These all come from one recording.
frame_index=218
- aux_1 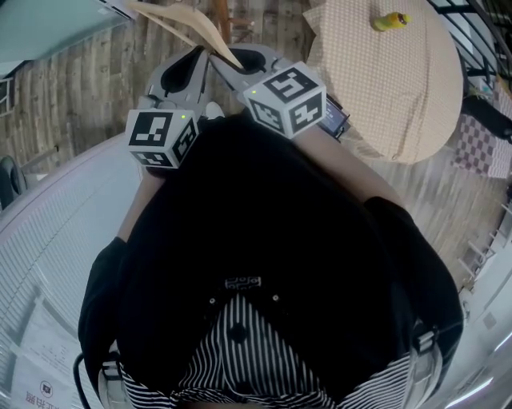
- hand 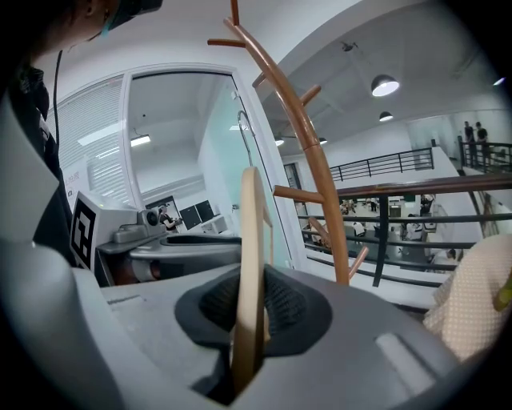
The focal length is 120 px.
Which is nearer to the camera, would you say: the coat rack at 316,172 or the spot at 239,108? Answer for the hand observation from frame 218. The coat rack at 316,172 is nearer.
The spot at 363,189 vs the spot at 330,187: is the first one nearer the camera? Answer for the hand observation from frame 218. No
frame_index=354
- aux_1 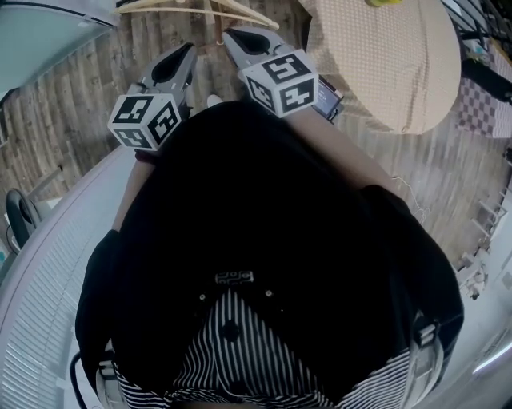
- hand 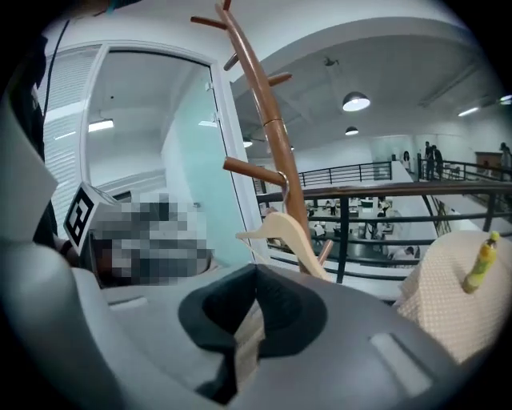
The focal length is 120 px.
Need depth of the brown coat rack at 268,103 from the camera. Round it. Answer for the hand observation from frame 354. Roughly 0.15 m.
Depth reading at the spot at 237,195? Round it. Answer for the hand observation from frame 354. Roughly 1.02 m from the viewpoint.
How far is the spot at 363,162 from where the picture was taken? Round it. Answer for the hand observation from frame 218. Depth: 4.73 m.
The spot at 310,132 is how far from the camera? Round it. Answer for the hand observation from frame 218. It's roughly 0.18 m from the lens.
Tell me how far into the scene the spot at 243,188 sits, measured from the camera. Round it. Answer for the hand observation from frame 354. 1.03 m or so.
